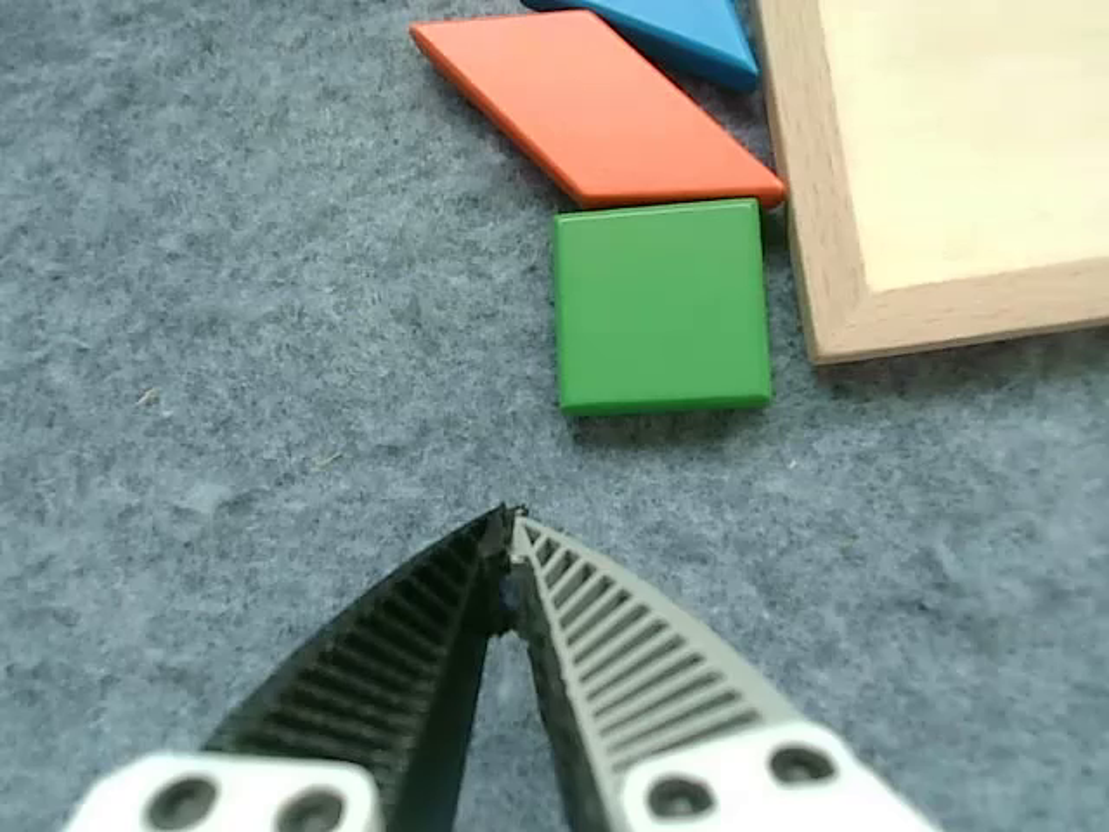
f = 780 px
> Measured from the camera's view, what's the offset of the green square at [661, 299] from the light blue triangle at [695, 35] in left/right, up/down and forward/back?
0.7 cm to the left, then 4.6 cm down, then 0.5 cm back.
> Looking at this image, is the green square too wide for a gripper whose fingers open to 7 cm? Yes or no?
No.
